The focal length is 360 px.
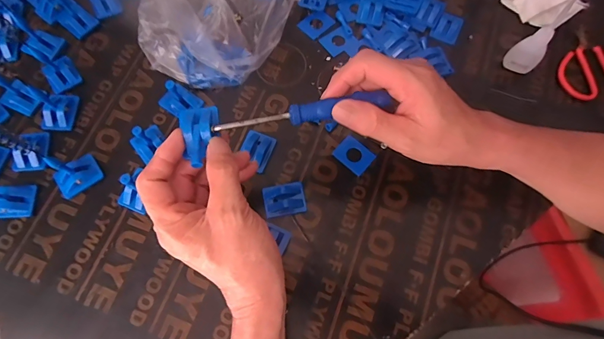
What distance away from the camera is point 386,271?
0.369m

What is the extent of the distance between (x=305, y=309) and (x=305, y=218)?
0.090 meters

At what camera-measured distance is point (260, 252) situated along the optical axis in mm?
274

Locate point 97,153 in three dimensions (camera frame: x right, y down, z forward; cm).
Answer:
(-23.2, -1.8, 40.6)

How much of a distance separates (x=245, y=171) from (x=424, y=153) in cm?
15.9

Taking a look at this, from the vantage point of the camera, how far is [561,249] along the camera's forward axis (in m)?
0.742

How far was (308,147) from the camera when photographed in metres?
0.415

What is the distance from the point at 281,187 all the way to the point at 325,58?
0.179 metres

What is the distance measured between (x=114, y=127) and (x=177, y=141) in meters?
0.166

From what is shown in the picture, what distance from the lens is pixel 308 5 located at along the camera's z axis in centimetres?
46.2

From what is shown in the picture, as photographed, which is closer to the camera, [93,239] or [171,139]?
[171,139]

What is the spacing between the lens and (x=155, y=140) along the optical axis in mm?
398

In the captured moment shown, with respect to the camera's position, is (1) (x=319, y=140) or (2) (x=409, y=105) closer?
(2) (x=409, y=105)

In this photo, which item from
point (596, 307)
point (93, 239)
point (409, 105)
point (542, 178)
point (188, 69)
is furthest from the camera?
point (596, 307)

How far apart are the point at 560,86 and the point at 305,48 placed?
1.043ft

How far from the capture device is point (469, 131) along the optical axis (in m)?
0.306

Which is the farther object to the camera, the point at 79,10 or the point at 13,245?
the point at 79,10

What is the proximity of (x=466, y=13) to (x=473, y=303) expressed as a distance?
0.498 m

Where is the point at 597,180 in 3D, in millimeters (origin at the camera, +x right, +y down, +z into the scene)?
(271, 10, 329)

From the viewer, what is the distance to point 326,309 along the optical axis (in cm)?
35.6

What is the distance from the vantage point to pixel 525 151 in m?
0.313

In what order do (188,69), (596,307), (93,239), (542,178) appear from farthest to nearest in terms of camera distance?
(596,307) → (188,69) → (93,239) → (542,178)

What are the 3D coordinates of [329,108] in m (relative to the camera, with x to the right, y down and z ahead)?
(0.024, -0.052, 0.306)
